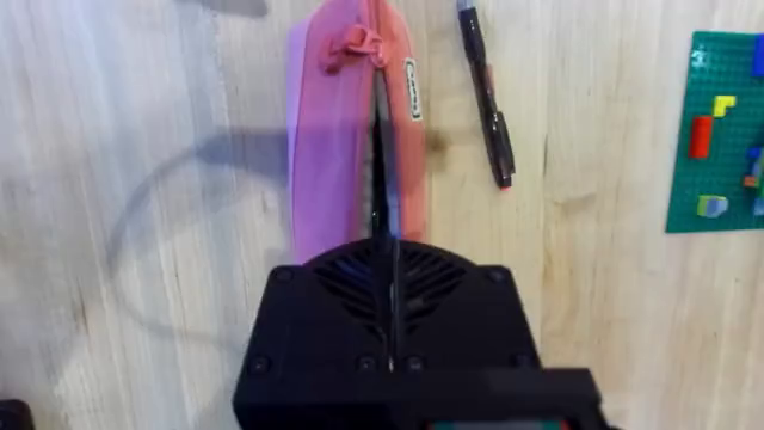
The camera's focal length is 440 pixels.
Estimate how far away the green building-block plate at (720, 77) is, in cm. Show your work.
True span ≈ 16.2 cm
Opposite edges: (715, 32), (715, 231)
Span in pixels = 231 − 32 = 199 px
Distance from the camera = focal length × true span / span in pixels = 440 × 16.2 / 199 = 35.8 cm
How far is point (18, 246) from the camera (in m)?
0.28
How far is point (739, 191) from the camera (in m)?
0.37
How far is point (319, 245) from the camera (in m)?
0.23
